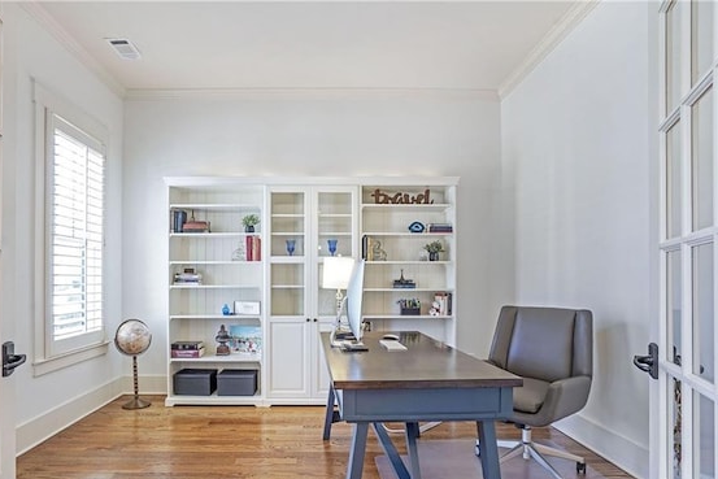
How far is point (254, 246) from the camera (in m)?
4.52
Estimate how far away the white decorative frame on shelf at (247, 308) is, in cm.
460.5
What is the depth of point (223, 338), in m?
4.66
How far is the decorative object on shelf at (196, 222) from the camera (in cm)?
453.1
